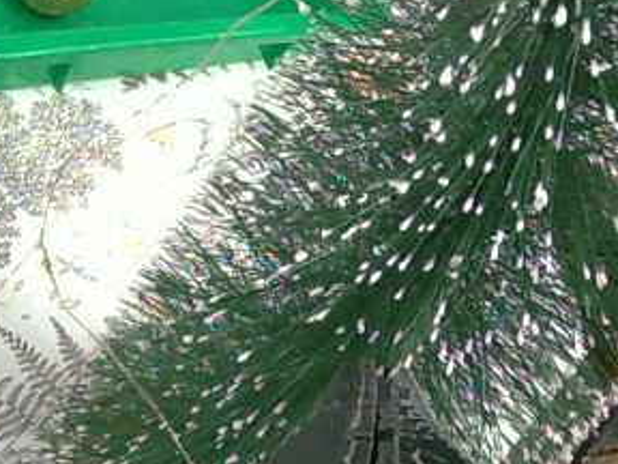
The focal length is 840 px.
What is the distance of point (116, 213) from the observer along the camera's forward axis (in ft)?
1.41

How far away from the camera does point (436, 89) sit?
14.2cm

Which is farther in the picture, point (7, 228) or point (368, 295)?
point (7, 228)

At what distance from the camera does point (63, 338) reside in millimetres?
395

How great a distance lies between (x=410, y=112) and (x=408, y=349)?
0.04 meters

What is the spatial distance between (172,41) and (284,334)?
27.4cm

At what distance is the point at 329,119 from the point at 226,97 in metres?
0.34

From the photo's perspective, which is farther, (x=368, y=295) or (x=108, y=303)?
(x=108, y=303)

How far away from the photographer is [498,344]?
14.7 cm

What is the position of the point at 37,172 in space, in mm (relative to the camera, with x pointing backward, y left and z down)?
(-415, 129, -28)

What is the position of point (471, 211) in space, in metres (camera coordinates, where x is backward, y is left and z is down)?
(-0.141, -0.028, -0.003)

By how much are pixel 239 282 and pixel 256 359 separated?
0.01 m

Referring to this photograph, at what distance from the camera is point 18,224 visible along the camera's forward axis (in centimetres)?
40.3

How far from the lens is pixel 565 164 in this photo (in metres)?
0.14

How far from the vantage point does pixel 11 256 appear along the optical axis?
1.301ft

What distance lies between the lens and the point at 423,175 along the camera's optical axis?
0.14 metres

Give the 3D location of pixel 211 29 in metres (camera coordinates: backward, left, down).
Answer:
(-0.414, 0.046, -0.097)

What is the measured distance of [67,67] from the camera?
0.42 meters

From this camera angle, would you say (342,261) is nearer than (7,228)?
Yes

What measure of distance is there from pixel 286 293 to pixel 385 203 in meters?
0.03
